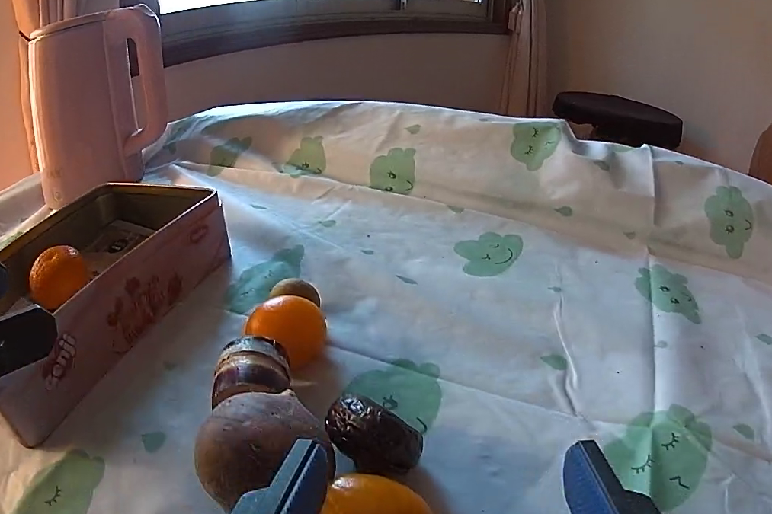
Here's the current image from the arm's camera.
Carrying the dark wrinkled fruit at pixel (x=363, y=428) to the bright orange fruit at pixel (x=58, y=273) means a horizontal move to the left in the frame.
Centring the pink kettle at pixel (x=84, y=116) horizontally in the photo means moving it to the right.
In distance from the camera, the dark wrinkled fruit at pixel (x=363, y=428) compared with the pink kettle is closer.
the depth move for the dark wrinkled fruit at pixel (x=363, y=428) to reach the bright orange fruit at pixel (x=58, y=273), relative to the camera, is farther
